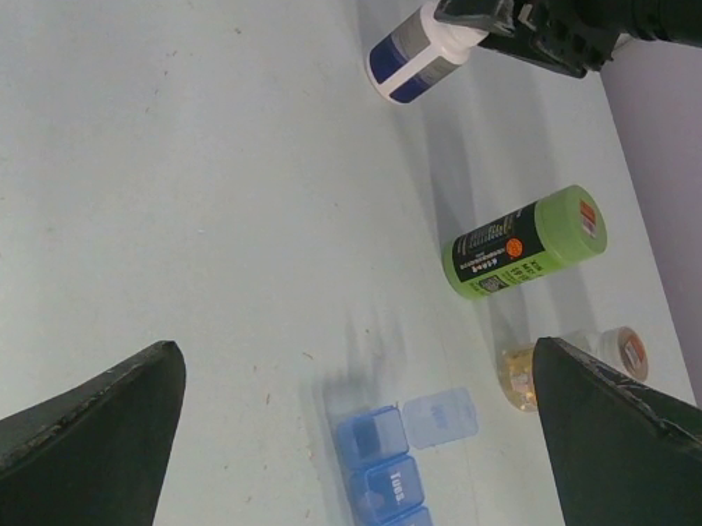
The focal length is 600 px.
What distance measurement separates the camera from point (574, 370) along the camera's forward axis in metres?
0.120

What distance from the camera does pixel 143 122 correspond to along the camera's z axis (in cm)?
32.0

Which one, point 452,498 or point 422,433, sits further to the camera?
point 452,498

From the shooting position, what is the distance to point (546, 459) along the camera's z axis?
45.4 centimetres

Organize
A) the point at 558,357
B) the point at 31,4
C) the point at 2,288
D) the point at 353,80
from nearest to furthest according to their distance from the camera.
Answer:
1. the point at 558,357
2. the point at 2,288
3. the point at 31,4
4. the point at 353,80

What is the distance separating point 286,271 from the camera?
0.349 metres

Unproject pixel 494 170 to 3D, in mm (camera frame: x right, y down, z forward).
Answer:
(131, -83, 545)

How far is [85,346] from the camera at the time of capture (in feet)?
0.861

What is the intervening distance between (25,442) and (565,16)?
35.1 centimetres

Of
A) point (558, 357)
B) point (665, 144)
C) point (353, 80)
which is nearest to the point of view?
point (558, 357)

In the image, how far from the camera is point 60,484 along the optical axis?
8.9 centimetres

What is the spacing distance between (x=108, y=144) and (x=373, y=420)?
0.201 metres

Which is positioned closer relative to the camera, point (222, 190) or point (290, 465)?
point (290, 465)

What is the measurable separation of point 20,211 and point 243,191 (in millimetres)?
119

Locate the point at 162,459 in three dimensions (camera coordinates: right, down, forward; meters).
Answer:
(-0.043, 0.045, 0.137)

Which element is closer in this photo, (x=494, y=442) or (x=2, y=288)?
(x=2, y=288)

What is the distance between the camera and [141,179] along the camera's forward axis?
308 mm

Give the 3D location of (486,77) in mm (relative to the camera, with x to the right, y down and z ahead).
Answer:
(134, -183, 595)

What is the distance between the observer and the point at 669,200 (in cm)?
80.4

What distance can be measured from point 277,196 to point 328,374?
0.111 m

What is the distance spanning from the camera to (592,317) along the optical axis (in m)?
0.579

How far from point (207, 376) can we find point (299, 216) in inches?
4.68

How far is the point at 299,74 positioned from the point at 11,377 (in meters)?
0.266
